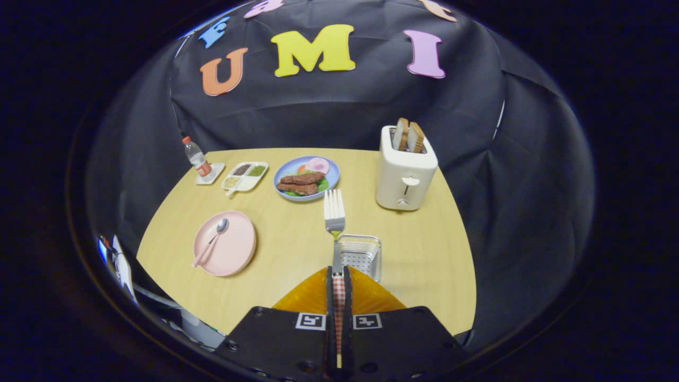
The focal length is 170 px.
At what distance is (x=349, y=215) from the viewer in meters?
0.430

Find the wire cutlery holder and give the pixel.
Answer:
(360, 255)

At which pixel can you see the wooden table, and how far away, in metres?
(286, 233), 0.394 metres

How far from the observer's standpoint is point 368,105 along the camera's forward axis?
62.2 centimetres

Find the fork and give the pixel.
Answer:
[334,212]

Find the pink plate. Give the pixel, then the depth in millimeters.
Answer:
(233, 252), 337 millimeters

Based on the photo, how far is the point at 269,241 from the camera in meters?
0.379

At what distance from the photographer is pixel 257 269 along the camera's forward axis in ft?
1.054

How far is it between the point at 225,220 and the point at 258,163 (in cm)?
29.6

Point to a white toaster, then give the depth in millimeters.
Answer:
(404,170), 330 millimeters

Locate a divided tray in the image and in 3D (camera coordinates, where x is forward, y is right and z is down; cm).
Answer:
[245,176], at (53.3, -35.3, -7.6)

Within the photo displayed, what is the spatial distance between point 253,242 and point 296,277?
13.3cm

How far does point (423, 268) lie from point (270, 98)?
2.966ft

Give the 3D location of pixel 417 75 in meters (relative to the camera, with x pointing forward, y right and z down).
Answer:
(0.469, 0.295, -0.557)

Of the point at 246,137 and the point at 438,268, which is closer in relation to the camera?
the point at 438,268

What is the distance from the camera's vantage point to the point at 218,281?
277 millimetres

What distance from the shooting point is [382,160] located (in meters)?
0.373

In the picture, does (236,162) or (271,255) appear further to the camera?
(236,162)

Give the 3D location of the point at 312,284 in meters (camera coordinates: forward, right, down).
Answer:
(0.105, -0.023, 0.074)

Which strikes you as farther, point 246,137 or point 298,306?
point 246,137

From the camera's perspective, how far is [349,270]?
0.128m

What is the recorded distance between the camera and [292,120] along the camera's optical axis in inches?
27.39

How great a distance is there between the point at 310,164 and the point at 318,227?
0.868 ft
